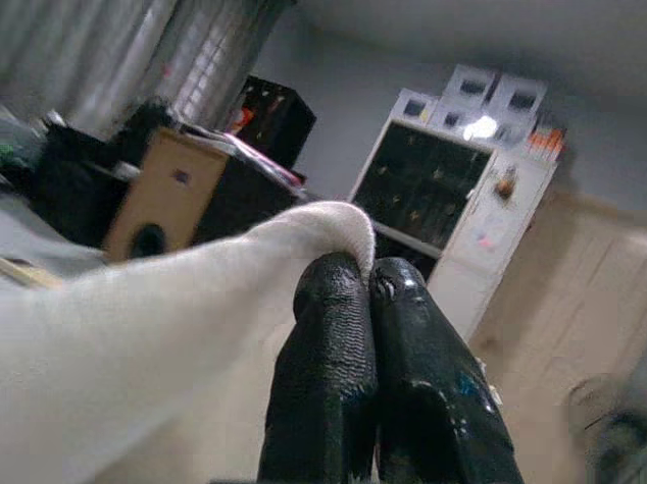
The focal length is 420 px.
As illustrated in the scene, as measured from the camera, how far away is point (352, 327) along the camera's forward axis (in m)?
0.066

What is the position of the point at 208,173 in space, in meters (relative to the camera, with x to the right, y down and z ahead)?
(-0.234, -0.137, 0.845)

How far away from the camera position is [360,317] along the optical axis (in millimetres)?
68

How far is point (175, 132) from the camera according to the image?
884 mm

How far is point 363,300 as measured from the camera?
0.074m

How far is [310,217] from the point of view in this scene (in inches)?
3.98

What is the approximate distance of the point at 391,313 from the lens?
71 millimetres

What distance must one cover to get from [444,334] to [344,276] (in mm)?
21

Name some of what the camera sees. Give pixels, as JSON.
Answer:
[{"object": "cloth", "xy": [150, 334]}]

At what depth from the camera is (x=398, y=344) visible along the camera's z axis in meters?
0.064

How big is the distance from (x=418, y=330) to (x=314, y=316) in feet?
0.055

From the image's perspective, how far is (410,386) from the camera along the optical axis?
0.190 ft

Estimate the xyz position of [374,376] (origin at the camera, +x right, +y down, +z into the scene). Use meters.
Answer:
(0.008, 0.020, 0.061)
